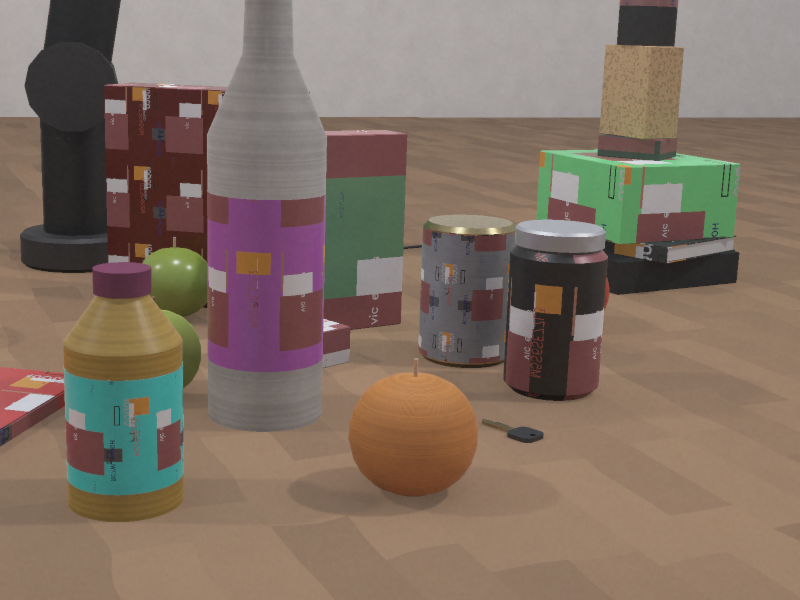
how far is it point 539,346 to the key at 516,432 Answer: 8.8 cm
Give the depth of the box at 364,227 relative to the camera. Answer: 100.5 cm
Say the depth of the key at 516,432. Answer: 76.5 cm
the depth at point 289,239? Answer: 73.5 cm
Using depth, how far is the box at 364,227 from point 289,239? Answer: 27.4 cm
